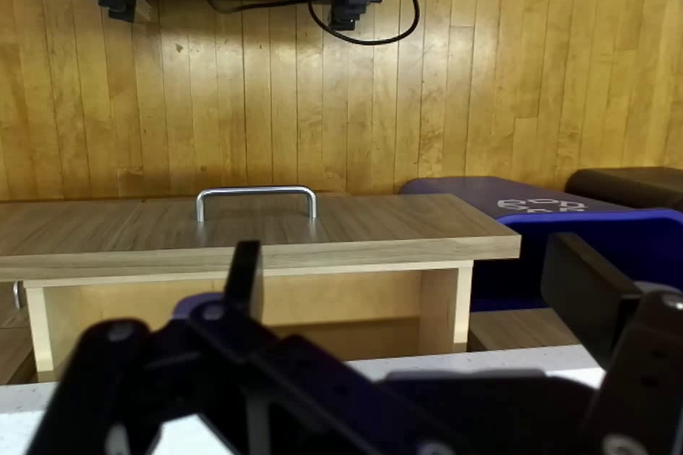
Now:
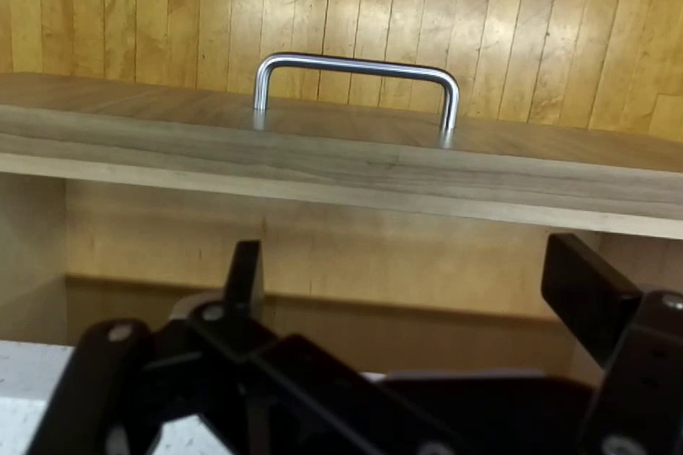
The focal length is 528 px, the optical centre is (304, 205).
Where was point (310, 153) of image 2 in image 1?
[230, 255]
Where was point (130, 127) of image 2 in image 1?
[132, 255]
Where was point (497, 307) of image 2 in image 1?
[368, 314]
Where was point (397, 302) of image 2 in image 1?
[305, 321]
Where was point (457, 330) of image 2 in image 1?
[345, 333]
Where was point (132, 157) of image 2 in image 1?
[134, 270]
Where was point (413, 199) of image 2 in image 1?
[289, 270]
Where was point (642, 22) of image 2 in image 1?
[493, 64]
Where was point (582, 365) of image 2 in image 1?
[421, 343]
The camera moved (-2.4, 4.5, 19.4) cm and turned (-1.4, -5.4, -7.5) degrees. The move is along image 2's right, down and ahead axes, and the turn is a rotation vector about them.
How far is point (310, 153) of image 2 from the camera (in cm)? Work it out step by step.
Match in image 1: (230, 255)
Lens distortion: small
Corrected for the turn = (230, 255) rotated by (1.4, 5.4, 7.5) degrees = (275, 235)
Shift in y = 235 − 153 = 82 px
Pixels from centre = 235 − 205 = 30 px
Depth = (focal length × move down − pixels from centre × move ahead) ÷ shift = (528 × 4.5 − 30 × 19.4) ÷ 82 = (2376 − 582) ÷ 82 = 1794 ÷ 82 = 21.9 cm
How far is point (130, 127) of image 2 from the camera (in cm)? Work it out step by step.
Match in image 1: (132, 255)
Lens distortion: small
Corrected for the turn = (132, 255) rotated by (1.4, 5.4, 7.5) degrees = (182, 222)
Shift in y = 222 − 127 = 95 px
Pixels from centre = 222 − 205 = 17 px
Depth = (focal length × move down − pixels from centre × move ahead) ÷ shift = (528 × 4.5 − 17 × 19.4) ÷ 95 = (2376 − 329.8) ÷ 95 = 2046.2 ÷ 95 = 21.5 cm
